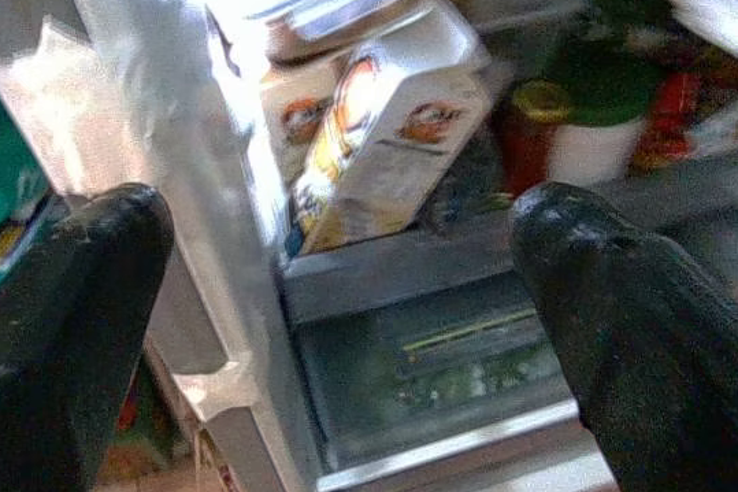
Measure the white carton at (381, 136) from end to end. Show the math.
Actual span ≈ 19.3 cm
Edge pixels: (301, 251), (464, 20)
Span in the image = √((464 − 301)² + (251 − 20)²) = 283 px
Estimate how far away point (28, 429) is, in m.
0.06
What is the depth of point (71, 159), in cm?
12.9
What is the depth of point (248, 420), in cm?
25.7
